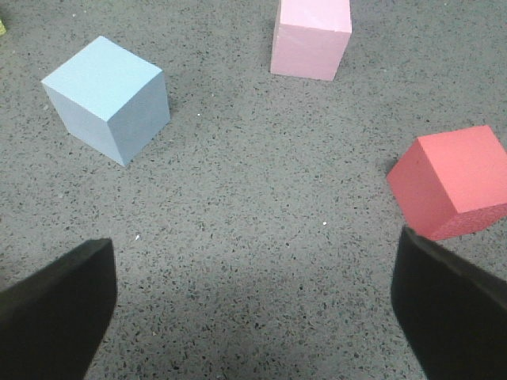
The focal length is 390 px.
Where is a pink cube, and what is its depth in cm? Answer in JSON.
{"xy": [310, 36], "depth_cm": 33.8}
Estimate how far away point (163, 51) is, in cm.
38.2
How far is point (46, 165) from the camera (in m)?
0.31
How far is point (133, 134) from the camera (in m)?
0.30
